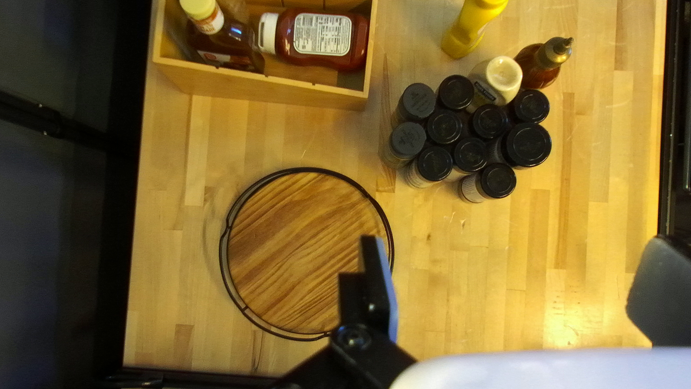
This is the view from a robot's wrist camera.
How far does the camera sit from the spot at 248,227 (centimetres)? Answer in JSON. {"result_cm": 64.2}
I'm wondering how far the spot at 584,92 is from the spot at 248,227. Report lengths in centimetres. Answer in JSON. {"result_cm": 52.8}
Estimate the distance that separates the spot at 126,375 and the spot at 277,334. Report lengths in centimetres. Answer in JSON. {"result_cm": 22.3}
